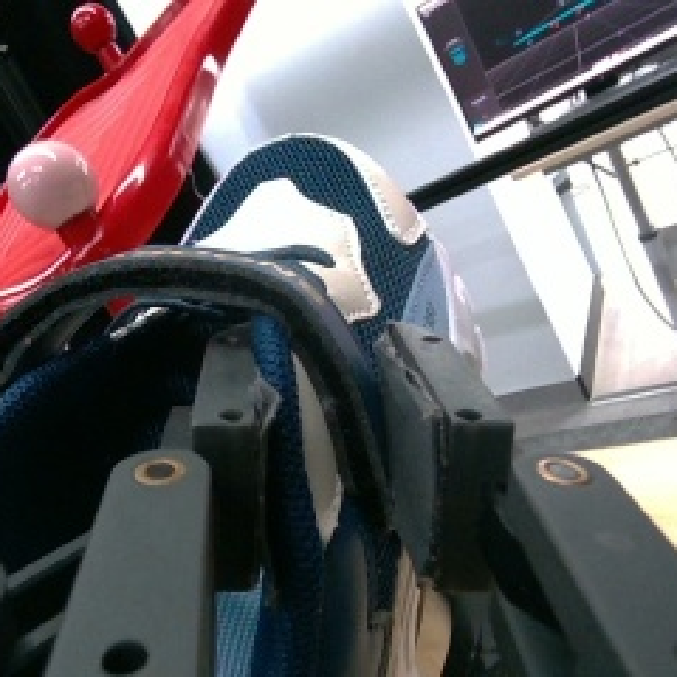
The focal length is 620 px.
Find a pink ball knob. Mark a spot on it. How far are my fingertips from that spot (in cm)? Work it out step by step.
Where the fingertips would meet: at (320, 373), depth ~ 11.2 cm
Pink ball knob: at (52, 176), depth ~ 20.7 cm
Ahead = object depth - fingertip depth = 20.7 - 11.2 = 9.5 cm
Right of the fingertips ~ -8.3 cm
Down from the fingertips ~ -6.1 cm
Total distance = sqrt(ahead**2 + right**2 + down**2) = sqrt(9.5**2 + (-8.3)**2 + (-6.1)**2) = 14.0 cm
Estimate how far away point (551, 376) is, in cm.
172.9
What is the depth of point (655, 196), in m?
1.52
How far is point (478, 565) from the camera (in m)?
0.08
